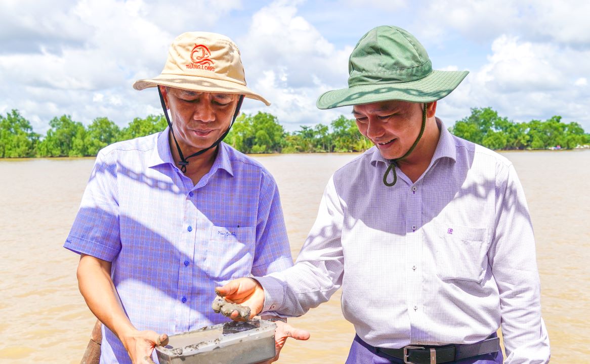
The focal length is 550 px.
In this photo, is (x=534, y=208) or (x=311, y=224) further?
(x=534, y=208)

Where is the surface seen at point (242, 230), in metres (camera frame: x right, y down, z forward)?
(-0.23, 0.21, 2.38)

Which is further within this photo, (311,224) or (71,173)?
(71,173)

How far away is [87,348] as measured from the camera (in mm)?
2969

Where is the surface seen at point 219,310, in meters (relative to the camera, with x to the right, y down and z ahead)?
(-0.28, 0.47, 2.03)

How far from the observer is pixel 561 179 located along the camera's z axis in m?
23.8

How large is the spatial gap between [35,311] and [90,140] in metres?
58.1

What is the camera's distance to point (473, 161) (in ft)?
7.27

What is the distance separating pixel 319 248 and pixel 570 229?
426 inches

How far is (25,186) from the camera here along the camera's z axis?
72.4ft

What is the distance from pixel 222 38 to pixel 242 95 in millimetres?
257

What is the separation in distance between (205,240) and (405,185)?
856 millimetres

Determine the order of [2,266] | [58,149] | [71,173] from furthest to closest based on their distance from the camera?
[58,149], [71,173], [2,266]

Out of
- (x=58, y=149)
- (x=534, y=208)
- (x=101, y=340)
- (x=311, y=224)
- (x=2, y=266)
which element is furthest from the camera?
(x=58, y=149)

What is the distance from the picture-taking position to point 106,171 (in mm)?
2318

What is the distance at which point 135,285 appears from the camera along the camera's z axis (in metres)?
2.27

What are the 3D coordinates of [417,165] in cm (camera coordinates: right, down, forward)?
(50, -7, 227)

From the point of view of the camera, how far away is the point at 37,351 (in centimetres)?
585

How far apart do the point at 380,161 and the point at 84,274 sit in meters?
1.27

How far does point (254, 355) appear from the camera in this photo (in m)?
1.87

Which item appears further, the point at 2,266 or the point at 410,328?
the point at 2,266

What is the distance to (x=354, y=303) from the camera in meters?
2.27

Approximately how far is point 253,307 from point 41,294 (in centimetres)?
641
